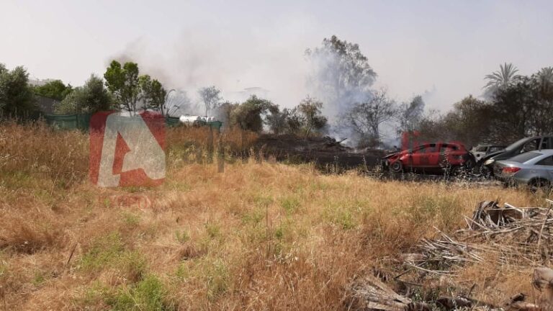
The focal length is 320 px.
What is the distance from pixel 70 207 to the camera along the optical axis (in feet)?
15.8

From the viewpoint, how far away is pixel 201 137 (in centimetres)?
1211

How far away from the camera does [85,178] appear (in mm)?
6469

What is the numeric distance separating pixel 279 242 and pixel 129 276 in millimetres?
1423

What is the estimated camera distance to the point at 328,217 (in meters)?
4.45

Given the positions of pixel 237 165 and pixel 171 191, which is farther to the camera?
pixel 237 165

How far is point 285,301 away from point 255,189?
14.3 ft

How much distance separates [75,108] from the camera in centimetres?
1981

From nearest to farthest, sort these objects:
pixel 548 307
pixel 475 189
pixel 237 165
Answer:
pixel 548 307
pixel 475 189
pixel 237 165

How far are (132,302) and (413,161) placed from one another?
37.7ft

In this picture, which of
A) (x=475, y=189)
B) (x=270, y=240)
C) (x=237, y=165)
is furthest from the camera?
(x=237, y=165)

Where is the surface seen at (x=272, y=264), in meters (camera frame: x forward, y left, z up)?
(2.64, 0.03, -0.89)

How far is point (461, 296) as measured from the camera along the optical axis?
2.40 m

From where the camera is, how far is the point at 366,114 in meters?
26.5

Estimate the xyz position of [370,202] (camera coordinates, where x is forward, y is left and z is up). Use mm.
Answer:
(5125, -1483, -744)

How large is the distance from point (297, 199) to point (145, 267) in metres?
3.14

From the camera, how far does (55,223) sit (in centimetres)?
404

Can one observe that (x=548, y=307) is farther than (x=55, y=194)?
No

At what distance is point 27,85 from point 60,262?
16809 mm

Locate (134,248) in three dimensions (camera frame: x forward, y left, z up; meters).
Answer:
(3.57, 1.56, -1.03)

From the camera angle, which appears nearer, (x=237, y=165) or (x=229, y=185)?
(x=229, y=185)

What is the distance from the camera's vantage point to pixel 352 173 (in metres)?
8.73

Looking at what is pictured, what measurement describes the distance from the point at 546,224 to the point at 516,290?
1347 millimetres
